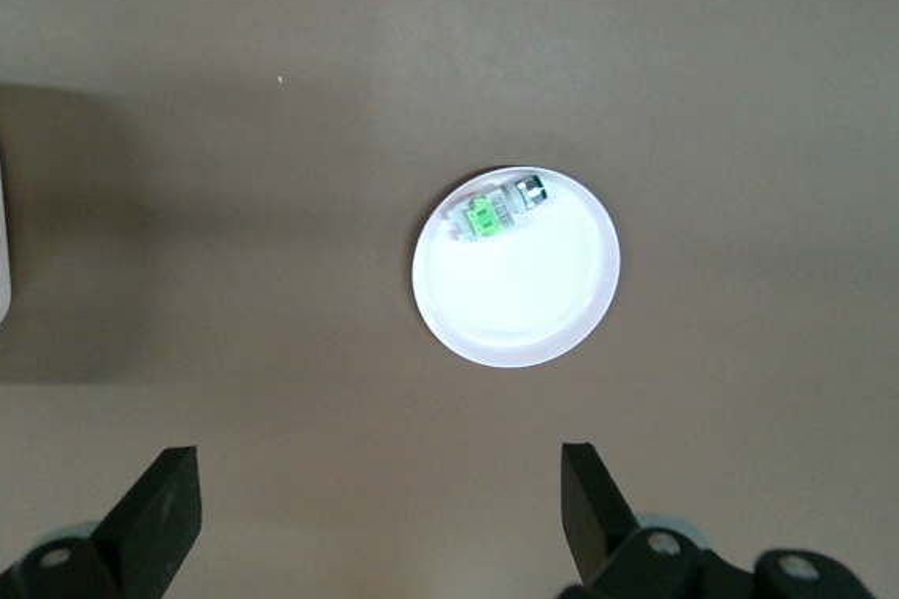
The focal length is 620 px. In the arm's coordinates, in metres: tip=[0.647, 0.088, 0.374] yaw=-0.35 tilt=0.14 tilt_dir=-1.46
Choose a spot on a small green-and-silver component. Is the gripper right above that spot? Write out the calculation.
Small green-and-silver component: pixel (483, 215)
Going straight down, the gripper lands at: (376, 199)
Offset right in the picture ≈ 0.088 m
Offset up in the picture ≈ -0.010 m
Picture right, in the arm's axes = (cos(yaw), sin(yaw)) = (cos(-0.35), sin(-0.35)) = (0.939, -0.343)
Picture up, in the arm's axes = (-sin(yaw), cos(yaw)) = (0.343, 0.939)
Move = offset right * picture right + offset up * picture up = 0.088 * (0.939, -0.343) + (-0.010) * (0.343, 0.939) = (0.079, -0.040) m
New position = tip + move = (0.647, 0.088) + (0.079, -0.040) = (0.726, 0.048) m
Distance to move = sqrt(0.079^2 + (-0.040)^2) = 0.089 m
Lined up (within 0.02 m)? 0.089 >= 0.02, so no
